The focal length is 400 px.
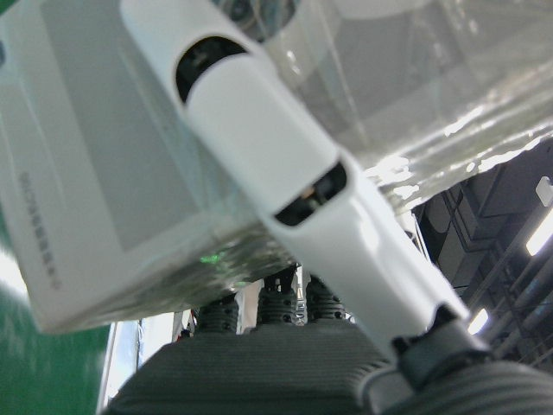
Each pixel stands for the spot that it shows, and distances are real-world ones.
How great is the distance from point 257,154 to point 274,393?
0.052m

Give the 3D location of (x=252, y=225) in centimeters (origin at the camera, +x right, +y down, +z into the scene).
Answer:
(-0.5, 0.3, 7.8)

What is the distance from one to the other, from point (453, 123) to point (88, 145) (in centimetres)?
7.5

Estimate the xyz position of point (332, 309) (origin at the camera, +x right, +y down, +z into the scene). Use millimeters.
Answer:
(22, 40, 164)

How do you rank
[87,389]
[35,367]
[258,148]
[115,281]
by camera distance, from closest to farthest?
[258,148], [115,281], [35,367], [87,389]

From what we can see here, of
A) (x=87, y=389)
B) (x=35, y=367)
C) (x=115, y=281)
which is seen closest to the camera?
(x=115, y=281)

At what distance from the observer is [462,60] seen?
7.1cm

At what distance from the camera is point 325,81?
0.250 ft

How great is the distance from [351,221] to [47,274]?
0.069 meters

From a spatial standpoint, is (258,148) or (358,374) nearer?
(258,148)

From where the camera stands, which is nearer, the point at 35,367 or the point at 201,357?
the point at 201,357

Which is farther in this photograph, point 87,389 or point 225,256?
point 87,389

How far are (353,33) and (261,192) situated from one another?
36mm

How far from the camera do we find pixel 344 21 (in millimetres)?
76

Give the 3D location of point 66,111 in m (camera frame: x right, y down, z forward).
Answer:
(-0.047, -0.022, 0.089)

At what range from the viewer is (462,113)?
7.2 centimetres

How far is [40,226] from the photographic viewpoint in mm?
91

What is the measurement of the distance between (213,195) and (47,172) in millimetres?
41

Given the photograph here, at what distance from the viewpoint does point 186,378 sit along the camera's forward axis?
9.4 centimetres

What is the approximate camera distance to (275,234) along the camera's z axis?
7.1cm

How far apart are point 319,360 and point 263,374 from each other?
0.014 meters

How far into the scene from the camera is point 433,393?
0.224 feet

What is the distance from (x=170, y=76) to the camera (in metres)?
0.069
